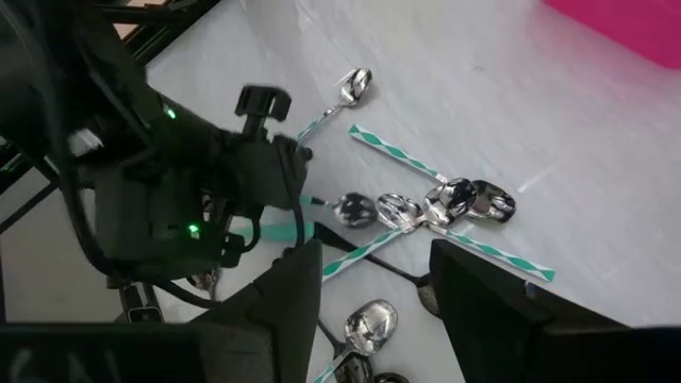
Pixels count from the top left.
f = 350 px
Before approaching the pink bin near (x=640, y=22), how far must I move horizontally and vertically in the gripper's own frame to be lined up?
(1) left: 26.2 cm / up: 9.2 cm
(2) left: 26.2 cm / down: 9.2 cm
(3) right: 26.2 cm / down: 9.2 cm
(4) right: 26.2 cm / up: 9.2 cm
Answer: 4
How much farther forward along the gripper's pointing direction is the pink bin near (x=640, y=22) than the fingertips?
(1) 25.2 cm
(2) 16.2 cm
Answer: 1
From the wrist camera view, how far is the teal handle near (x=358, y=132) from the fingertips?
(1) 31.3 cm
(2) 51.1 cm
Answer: 1
